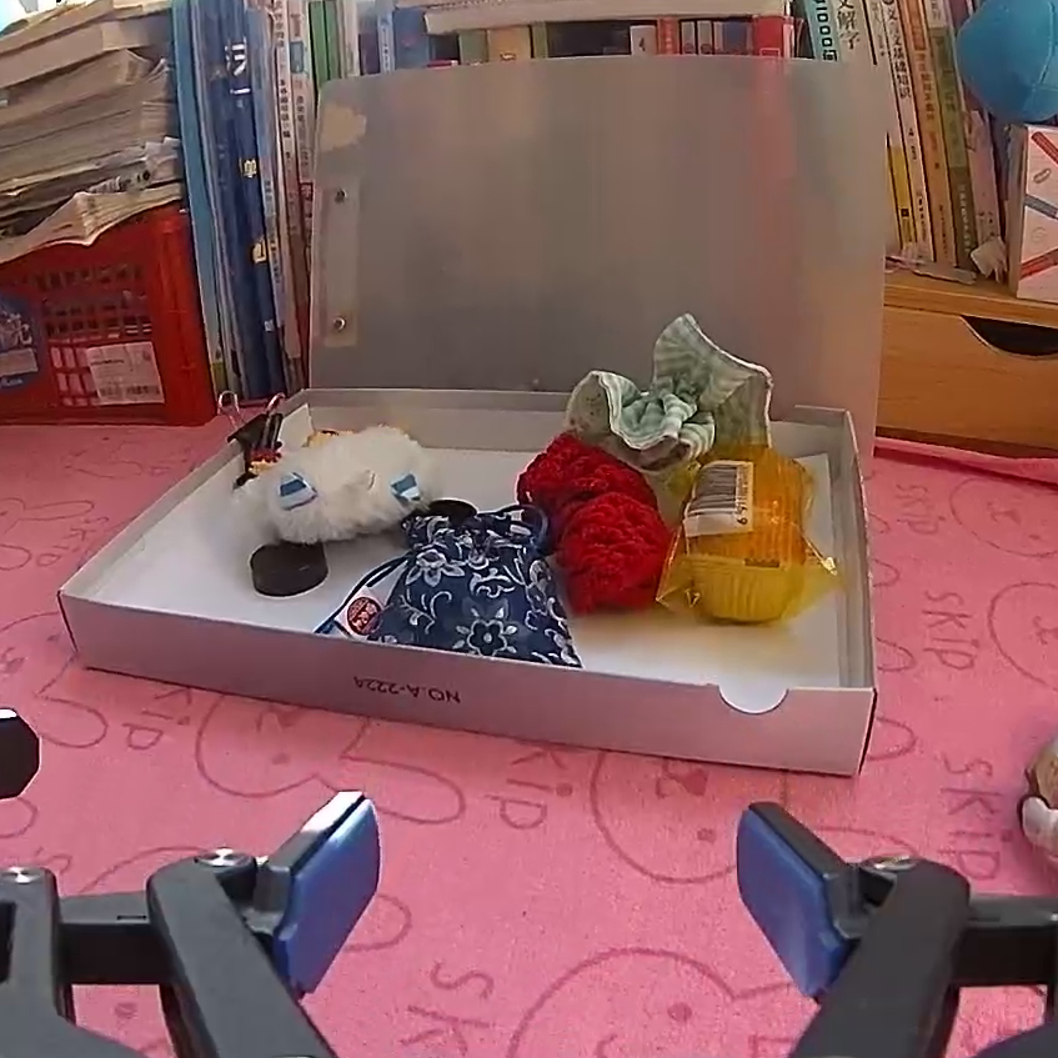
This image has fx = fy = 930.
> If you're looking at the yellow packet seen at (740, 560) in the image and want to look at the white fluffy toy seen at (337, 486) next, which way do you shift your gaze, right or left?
left
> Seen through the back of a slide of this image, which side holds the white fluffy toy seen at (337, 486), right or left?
right
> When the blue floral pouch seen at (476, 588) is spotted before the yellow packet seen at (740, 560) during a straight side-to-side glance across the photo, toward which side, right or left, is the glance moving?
right
